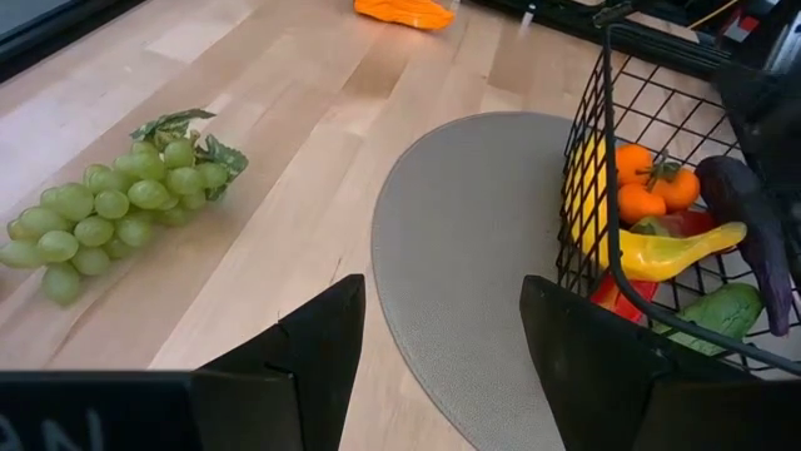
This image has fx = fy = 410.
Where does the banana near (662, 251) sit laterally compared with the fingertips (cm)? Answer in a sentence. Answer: Lining my fingers up with the banana near (662, 251) takes a sideways move of 16 cm to the right.
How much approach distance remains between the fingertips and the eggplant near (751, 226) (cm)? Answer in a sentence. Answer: The forward distance from the fingertips along the approach axis to the eggplant near (751, 226) is 19 cm.
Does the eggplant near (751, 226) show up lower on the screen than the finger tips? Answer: No.
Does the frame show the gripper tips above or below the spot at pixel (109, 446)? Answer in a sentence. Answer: The gripper tips appear above the spot at pixel (109, 446) in the frame.
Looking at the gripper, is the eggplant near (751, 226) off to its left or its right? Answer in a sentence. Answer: Relative to the gripper, the eggplant near (751, 226) is on the right.
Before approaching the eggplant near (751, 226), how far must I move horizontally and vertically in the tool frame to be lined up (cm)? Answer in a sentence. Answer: Move the gripper 25 cm to the right and 5 cm down.
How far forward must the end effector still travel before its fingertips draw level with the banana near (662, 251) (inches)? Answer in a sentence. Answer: The remaining forward travel before the fingers are even with the banana near (662, 251) is 6 in.
